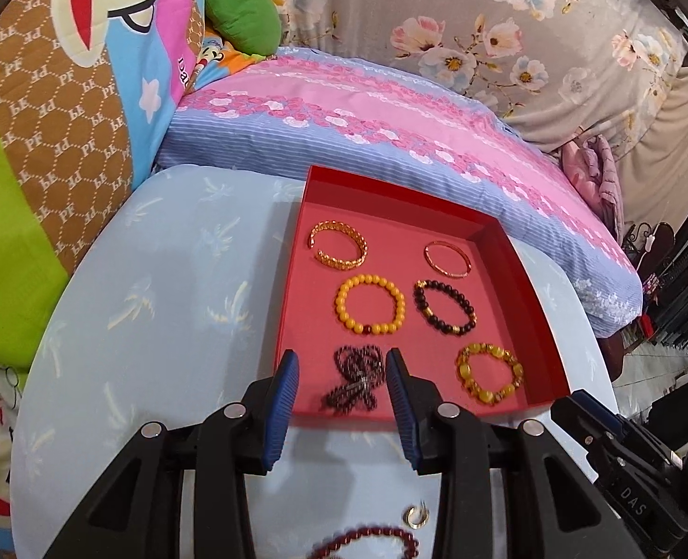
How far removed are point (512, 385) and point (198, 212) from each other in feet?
1.170

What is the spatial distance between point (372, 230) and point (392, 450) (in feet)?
0.733

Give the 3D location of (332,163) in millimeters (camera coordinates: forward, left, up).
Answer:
(375, 15, 159)

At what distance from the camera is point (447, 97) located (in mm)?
839

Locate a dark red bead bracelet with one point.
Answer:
[363, 555]

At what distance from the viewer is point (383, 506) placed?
147mm

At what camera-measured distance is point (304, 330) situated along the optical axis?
21.7 cm

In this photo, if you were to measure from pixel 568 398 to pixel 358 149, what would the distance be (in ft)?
1.213

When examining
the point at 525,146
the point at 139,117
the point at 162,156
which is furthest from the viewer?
the point at 525,146

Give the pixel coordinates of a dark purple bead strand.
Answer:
(357,379)

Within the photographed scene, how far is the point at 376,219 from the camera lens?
32.9 cm

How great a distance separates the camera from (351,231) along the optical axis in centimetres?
29.5

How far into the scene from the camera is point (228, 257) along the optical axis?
0.242m

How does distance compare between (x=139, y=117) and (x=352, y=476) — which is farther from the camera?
(x=139, y=117)

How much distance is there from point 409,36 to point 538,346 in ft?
3.542

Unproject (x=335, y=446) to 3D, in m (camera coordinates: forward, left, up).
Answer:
(0.169, 0.005, -0.110)

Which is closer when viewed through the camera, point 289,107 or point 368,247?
point 368,247

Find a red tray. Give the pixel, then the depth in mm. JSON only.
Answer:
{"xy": [524, 304], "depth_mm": 262}

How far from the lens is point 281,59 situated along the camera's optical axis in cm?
66.7

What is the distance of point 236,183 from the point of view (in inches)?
12.34
